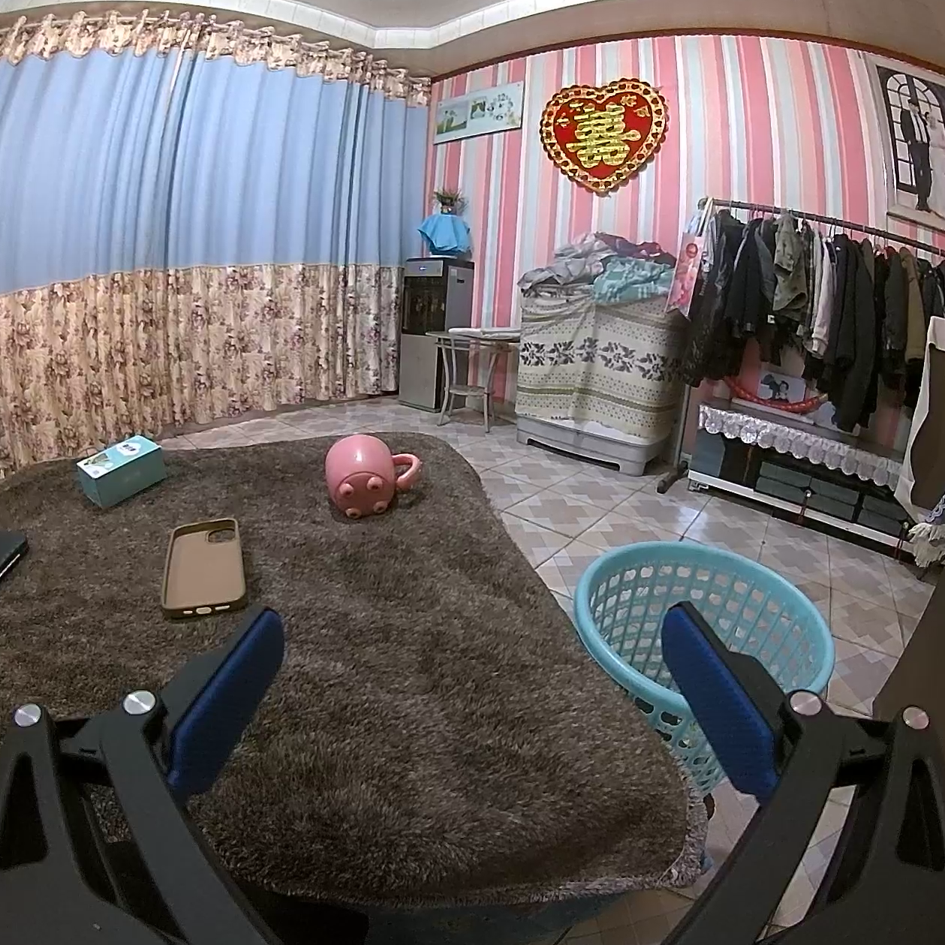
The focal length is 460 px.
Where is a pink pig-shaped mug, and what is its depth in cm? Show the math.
Position in the image: (362, 467)
Endpoints: (348, 517), (384, 442)
Size in pixels = sqrt((384 - 348)^2 + (517 - 442)^2) = 83 px
Real size ≈ 9.0 cm
Distance from the camera = focal length * real size / size in pixels = 460 * 9.0 / 83 = 49.9 cm
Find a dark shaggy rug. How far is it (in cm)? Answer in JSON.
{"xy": [437, 747], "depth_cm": 22.8}
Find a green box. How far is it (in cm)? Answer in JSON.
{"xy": [128, 467], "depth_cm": 45.3}
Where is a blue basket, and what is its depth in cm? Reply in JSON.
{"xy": [753, 609], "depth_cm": 41.4}
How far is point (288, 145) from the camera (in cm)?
213.9
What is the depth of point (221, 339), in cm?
232.6
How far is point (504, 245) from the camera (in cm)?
275.0
